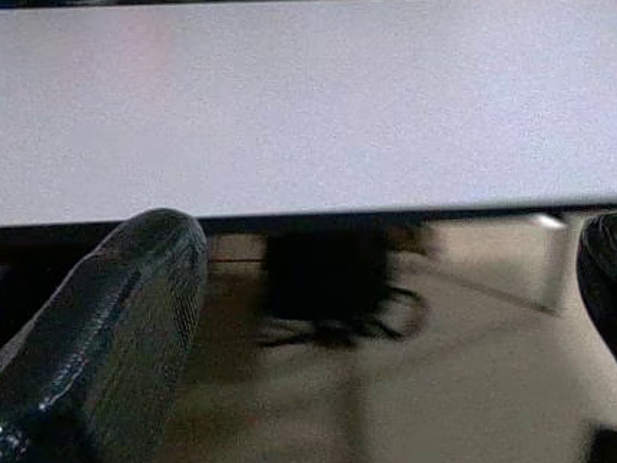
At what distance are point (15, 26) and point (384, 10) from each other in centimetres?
56.8

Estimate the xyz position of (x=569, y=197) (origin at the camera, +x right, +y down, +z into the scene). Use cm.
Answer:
(18.5, -2.4, 40.0)

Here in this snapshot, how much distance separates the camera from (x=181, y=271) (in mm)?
88

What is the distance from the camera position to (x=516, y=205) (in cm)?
40.0

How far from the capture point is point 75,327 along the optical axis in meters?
0.07

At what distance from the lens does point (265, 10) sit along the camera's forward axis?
891 mm

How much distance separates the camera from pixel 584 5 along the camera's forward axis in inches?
33.62

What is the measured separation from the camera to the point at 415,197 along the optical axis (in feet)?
1.33

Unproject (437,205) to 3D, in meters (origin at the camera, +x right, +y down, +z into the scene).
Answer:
(0.090, -0.018, 0.398)

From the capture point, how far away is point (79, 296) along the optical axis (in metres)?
0.07

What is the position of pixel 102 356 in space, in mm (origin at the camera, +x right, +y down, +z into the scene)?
(-22, 13, 66)

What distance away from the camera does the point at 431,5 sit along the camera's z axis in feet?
2.89

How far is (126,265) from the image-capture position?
77 mm
